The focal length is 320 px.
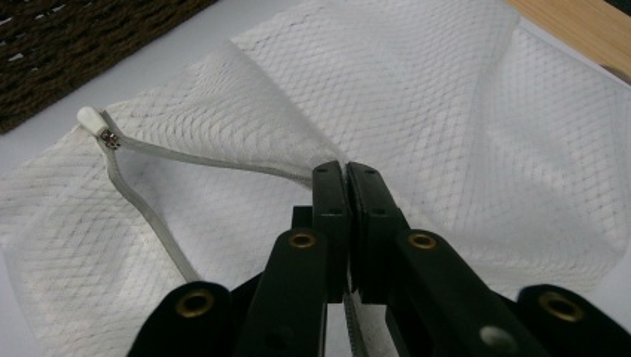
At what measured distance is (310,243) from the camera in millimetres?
74

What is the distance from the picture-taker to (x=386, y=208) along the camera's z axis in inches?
3.30

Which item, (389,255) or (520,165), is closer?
(389,255)

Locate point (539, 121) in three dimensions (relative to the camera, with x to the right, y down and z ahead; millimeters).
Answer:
(161, -41, 230)

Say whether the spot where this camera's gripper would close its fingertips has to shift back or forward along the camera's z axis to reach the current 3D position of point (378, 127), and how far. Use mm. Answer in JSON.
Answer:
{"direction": "forward", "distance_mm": 111}

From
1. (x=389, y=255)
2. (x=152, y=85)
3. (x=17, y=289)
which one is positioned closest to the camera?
(x=389, y=255)

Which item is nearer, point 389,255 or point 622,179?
point 389,255

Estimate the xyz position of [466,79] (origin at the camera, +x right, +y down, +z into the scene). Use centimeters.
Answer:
(11.1, -7.2, 23.6)

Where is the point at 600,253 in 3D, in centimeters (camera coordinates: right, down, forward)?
(17.8, 4.7, 20.0)

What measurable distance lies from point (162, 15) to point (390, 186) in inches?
8.01

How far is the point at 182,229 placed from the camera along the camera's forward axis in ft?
0.66

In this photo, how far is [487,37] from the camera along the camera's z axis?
249mm

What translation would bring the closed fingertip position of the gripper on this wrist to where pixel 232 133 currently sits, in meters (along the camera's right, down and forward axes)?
(-0.054, -0.032, 0.067)

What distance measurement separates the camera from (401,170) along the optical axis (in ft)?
0.70

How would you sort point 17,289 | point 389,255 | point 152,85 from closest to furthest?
point 389,255 → point 17,289 → point 152,85

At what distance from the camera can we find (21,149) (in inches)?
8.48

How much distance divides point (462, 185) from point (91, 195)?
23.5cm

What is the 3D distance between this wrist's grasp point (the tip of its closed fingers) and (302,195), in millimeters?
97

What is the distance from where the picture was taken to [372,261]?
0.266 feet

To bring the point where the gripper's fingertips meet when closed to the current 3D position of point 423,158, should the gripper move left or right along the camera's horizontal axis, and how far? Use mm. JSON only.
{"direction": "right", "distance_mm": 64}

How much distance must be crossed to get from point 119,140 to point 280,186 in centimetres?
9.8

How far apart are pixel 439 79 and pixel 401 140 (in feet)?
0.19

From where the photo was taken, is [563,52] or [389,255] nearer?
[389,255]

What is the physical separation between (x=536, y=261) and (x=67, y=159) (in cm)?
29.5

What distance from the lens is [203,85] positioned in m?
0.22

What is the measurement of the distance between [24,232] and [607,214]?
1.186 ft

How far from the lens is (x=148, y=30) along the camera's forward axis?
234 millimetres
